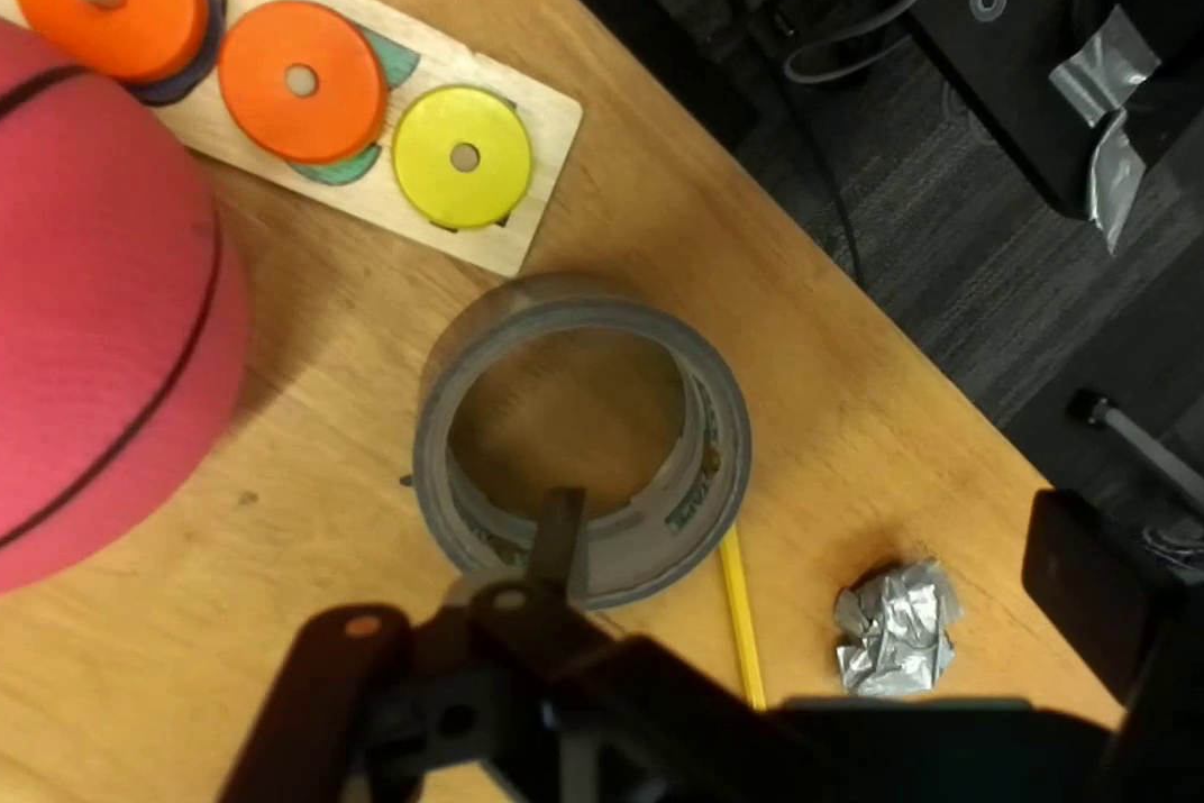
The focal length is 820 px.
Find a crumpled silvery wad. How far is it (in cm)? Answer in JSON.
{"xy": [896, 629], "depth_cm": 29.6}
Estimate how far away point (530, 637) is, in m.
0.106
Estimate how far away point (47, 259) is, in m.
0.139
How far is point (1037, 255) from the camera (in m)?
1.321
